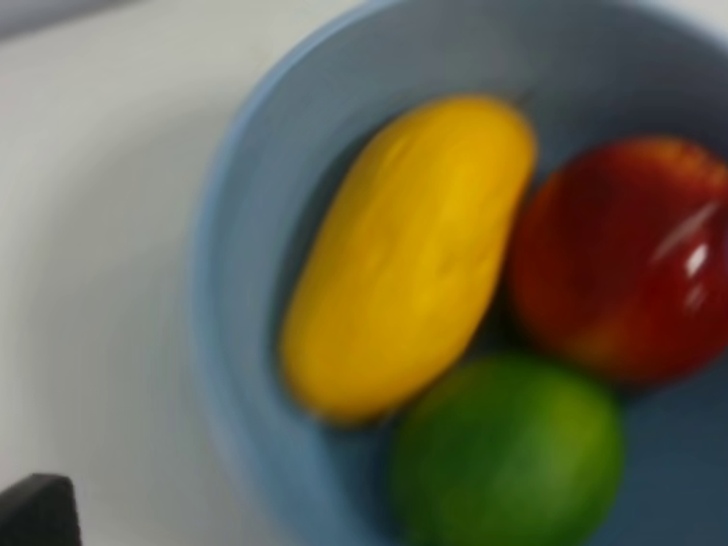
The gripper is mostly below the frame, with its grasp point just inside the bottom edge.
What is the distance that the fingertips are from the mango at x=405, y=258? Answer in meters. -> Roughly 0.117 metres.
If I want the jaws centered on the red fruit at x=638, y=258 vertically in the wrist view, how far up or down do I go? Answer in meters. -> You need 0.006 metres up.
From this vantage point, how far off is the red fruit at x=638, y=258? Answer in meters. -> 0.225 metres, roughly.
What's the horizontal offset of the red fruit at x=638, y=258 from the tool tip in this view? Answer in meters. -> 0.066 metres to the right.
